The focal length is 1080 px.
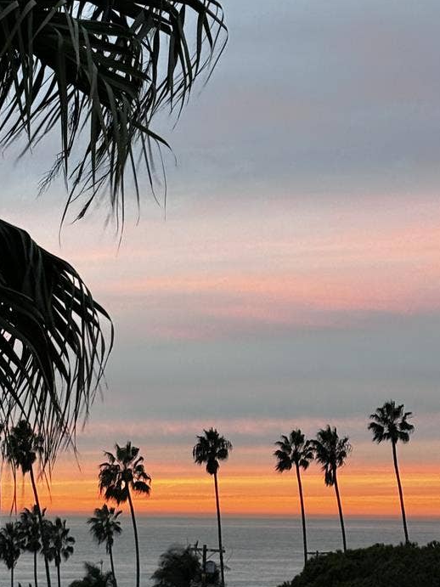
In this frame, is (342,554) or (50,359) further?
(342,554)

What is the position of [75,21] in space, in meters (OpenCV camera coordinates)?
(-0.58, -1.09, 4.34)

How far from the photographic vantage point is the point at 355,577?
637 inches

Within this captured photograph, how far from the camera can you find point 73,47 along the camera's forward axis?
427cm

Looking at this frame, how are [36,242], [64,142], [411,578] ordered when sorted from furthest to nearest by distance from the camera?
[411,578] → [36,242] → [64,142]

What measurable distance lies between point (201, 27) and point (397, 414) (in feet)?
235

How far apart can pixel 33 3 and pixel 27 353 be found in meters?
1.46

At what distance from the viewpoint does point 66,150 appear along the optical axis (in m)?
4.33

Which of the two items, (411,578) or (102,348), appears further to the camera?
(411,578)

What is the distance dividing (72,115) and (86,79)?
29cm

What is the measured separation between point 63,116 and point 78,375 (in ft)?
3.78

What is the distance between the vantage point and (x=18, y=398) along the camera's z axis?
15.2 ft

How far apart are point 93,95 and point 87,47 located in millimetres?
225

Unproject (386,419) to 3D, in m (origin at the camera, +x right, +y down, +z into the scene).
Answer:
(11.59, 8.77, 75.22)

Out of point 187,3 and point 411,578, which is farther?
point 411,578

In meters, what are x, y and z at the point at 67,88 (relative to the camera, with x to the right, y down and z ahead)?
(-0.62, -0.84, 4.44)

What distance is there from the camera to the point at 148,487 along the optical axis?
3116 inches

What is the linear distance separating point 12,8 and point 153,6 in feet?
3.38

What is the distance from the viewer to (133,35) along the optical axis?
476 centimetres

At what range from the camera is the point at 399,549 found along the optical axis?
1655 centimetres

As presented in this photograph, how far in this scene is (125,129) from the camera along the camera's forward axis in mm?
4346

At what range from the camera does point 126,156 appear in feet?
14.3

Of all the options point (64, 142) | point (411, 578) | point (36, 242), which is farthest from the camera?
point (411, 578)
